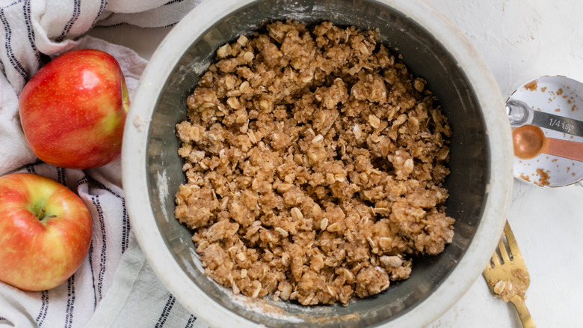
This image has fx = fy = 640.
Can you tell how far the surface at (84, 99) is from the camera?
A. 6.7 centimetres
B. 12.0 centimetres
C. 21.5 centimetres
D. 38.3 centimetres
D
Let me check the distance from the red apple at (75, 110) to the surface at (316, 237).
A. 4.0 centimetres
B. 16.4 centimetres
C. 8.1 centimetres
B
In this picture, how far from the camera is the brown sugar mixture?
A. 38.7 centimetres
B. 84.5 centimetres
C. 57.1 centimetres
A
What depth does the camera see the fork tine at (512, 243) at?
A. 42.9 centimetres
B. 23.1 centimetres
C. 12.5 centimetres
A
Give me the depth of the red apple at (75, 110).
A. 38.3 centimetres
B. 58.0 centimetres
A
